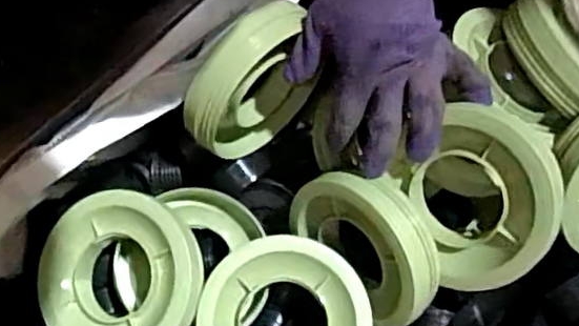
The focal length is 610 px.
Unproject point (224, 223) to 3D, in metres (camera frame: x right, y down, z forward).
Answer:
(-0.058, 0.054, 0.533)

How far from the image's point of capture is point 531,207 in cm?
42.3

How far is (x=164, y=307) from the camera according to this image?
1.500 feet

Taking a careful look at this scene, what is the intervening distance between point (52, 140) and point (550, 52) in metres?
0.375

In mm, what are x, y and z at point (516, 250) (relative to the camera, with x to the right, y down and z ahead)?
(157, 62, 437)

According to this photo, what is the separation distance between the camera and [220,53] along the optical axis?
472 millimetres

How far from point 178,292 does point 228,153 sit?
0.154 metres

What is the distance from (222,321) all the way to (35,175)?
7.11 inches

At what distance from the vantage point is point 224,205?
1.745 feet

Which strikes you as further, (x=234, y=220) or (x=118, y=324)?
(x=234, y=220)

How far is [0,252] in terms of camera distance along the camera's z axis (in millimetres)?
498

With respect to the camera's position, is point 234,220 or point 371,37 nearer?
point 371,37

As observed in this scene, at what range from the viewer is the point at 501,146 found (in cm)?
43.5

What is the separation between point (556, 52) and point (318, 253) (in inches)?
9.03

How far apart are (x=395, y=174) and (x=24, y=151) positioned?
28.1 cm

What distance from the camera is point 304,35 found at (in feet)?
1.545

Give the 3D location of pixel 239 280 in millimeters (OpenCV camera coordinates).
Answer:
(-41, 93, 478)

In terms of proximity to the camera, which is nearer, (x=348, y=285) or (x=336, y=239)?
(x=348, y=285)

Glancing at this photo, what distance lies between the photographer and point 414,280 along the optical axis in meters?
0.446

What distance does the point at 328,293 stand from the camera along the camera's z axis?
0.477 meters

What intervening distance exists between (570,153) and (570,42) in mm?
82
